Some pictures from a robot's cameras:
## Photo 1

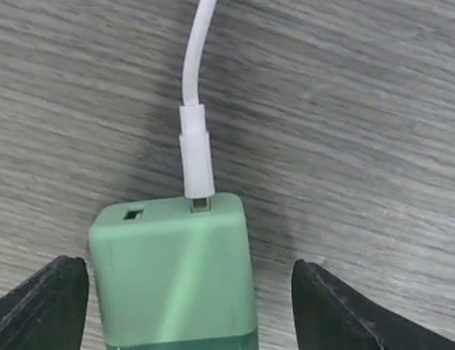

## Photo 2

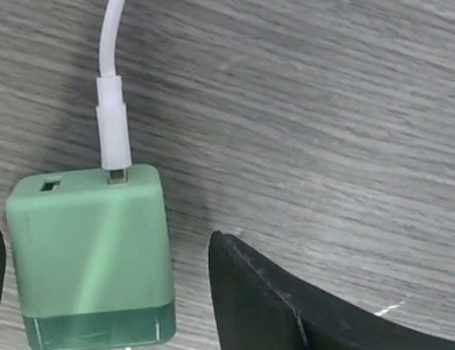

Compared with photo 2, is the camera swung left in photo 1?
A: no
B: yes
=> B
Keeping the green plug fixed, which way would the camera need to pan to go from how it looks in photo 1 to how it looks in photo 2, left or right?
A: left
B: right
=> B
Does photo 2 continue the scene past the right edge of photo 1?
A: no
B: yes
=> B
